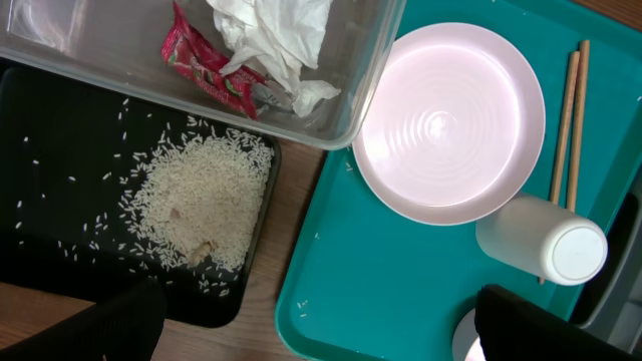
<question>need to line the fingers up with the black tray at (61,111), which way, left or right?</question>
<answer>left</answer>
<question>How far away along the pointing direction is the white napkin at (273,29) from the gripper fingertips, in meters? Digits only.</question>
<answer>0.203</answer>
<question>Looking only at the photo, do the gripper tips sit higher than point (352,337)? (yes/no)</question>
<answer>Yes</answer>
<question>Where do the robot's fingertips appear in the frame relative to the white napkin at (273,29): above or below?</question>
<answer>Below</answer>
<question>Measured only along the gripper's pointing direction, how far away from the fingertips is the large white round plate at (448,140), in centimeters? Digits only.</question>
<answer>23.6</answer>
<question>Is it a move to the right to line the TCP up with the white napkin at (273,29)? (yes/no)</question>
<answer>No</answer>
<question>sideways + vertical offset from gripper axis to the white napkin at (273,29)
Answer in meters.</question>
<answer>left 0.038, then up 0.067</answer>
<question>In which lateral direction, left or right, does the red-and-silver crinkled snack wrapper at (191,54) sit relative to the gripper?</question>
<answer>left</answer>
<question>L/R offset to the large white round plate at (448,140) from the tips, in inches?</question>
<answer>right 4.9</answer>
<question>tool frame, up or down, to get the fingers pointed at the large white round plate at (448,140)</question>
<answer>down</answer>
